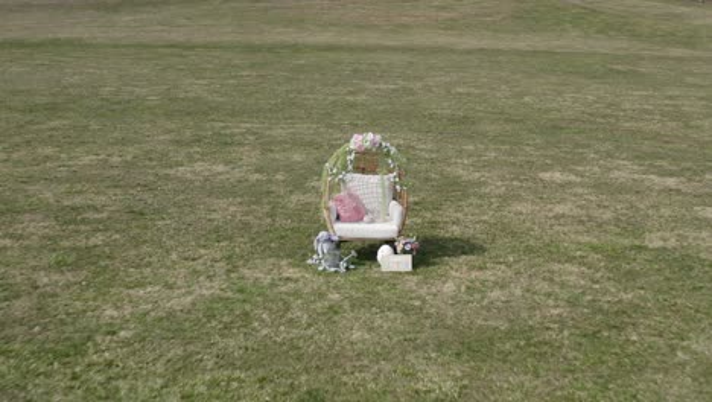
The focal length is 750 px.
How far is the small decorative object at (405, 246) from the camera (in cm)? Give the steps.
Opposite edges: (394, 244), (419, 244)
Real span ≈ 30.8 cm
Apparent span = 419 - 394 = 25 px
Distance from the camera = focal length * real span / apparent span = 750 * 30.8 / 25 = 924.0 cm
